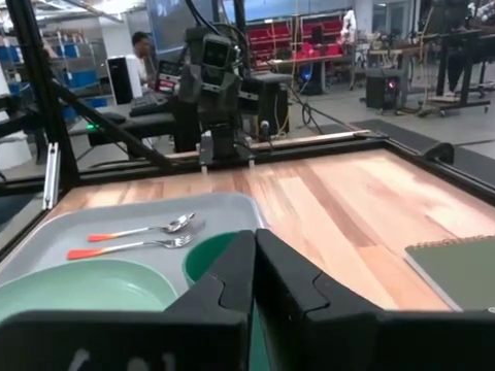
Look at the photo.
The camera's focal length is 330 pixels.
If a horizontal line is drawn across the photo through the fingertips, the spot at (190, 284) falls below it.
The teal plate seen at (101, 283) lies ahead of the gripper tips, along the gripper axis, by 22.8 centimetres.
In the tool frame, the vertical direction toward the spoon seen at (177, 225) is down.
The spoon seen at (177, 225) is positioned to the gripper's left.
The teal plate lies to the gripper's left.
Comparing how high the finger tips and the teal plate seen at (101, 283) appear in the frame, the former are higher.
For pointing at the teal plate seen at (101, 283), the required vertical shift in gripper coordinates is down.
